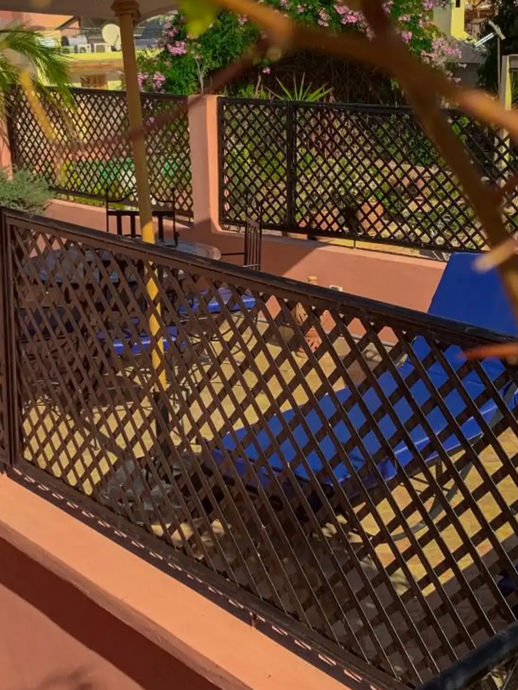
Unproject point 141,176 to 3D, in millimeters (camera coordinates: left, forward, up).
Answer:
(552, 4374, 793)

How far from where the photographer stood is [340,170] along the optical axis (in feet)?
25.7

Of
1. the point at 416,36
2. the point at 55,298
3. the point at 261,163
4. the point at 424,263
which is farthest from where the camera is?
the point at 416,36

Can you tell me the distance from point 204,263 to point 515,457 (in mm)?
1154

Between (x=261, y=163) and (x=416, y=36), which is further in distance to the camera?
(x=416, y=36)

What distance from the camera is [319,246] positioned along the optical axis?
7.48 meters

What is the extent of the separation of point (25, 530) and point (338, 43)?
3533 millimetres

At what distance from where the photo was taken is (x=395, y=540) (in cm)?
310

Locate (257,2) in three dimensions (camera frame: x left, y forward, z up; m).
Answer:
(0.00, 0.41, 0.15)

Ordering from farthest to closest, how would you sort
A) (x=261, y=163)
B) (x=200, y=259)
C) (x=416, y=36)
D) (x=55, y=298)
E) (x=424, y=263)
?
(x=416, y=36) > (x=261, y=163) > (x=424, y=263) > (x=55, y=298) > (x=200, y=259)

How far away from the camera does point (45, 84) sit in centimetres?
984

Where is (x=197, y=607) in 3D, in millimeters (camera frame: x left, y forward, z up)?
(200, 3180, -866)

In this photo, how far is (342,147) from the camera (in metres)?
7.82

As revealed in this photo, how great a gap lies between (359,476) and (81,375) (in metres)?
1.39

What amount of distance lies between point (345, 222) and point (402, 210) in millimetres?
596

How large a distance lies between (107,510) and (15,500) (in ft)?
1.66

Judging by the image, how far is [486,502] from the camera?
14.4ft

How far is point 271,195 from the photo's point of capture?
8275 mm

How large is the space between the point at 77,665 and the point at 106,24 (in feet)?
13.0

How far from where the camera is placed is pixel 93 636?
3.48 meters

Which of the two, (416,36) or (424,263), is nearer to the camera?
(424,263)

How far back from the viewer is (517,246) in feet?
1.29

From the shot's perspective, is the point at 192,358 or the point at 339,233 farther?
the point at 339,233
